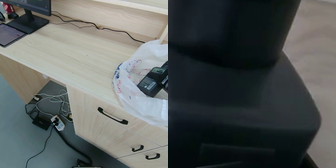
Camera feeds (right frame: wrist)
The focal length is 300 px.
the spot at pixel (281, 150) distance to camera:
6.7 cm
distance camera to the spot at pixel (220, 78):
6.8 cm
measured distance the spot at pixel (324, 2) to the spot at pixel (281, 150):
10.9 cm
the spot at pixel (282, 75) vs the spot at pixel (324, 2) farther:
the spot at pixel (324, 2)
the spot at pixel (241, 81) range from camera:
7.0 cm
